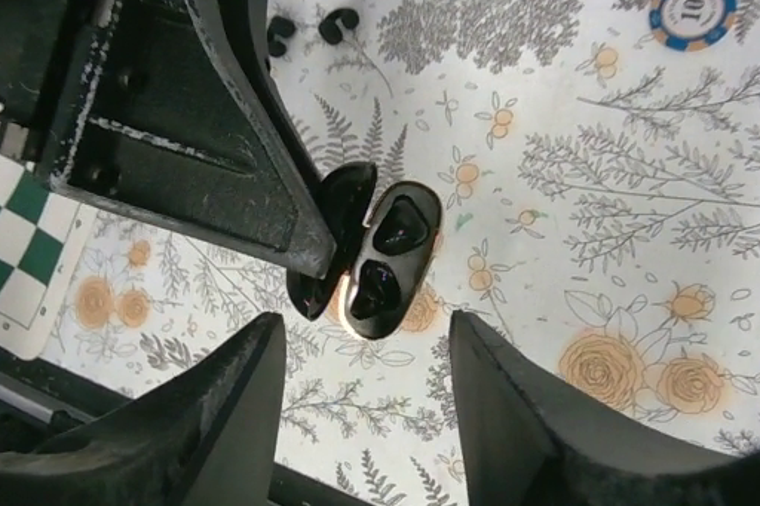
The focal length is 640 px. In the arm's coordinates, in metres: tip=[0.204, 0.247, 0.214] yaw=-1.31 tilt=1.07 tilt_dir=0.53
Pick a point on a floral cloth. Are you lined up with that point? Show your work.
Floral cloth: at (719, 227)
Where the gripper would land if lowered vertically: (547, 333)
Gap right in the image ≈ 0.084 m
Gap up in the image ≈ 0.050 m
Image right, in the arm's axes = (cos(yaw), sin(yaw)) = (cos(-1.31), sin(-1.31)) = (0.258, -0.966)
Image up, in the arm's axes = (-sin(yaw), cos(yaw)) = (0.966, 0.258)
Move = gap right × image right + gap up × image up = 0.084 × (0.258, -0.966) + 0.050 × (0.966, 0.258) = (0.070, -0.068) m
Goal = tip + move = (0.204, 0.247) + (0.070, -0.068) = (0.274, 0.179) m
Distance to move = √(0.070² + (-0.068)²) = 0.098 m
Lined up (within 0.02 m)? 0.098 ≥ 0.02, so no
